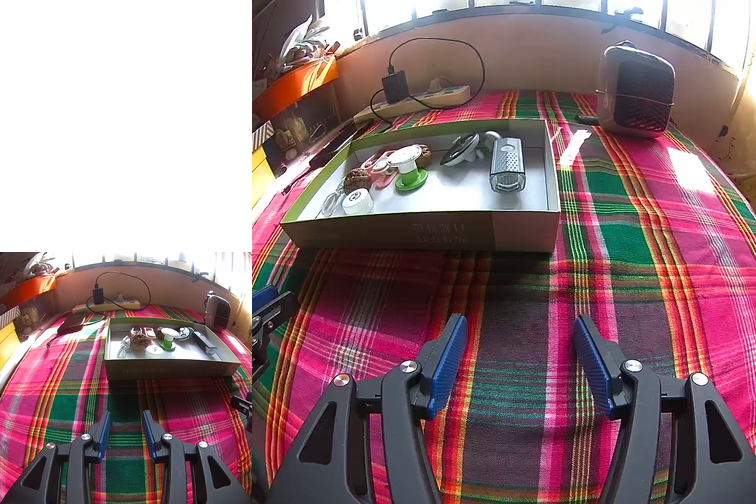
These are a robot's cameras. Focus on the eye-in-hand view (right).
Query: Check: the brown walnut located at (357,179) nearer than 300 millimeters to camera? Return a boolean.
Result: true
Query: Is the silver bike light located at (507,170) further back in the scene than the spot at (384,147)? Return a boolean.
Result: false
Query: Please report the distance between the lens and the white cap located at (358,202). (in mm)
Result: 171 millimeters
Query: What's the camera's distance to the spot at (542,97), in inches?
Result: 15.7 inches
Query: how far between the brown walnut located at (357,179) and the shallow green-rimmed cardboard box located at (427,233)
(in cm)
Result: 11.7 centimeters
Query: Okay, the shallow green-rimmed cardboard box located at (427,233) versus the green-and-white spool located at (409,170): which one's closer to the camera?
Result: the shallow green-rimmed cardboard box
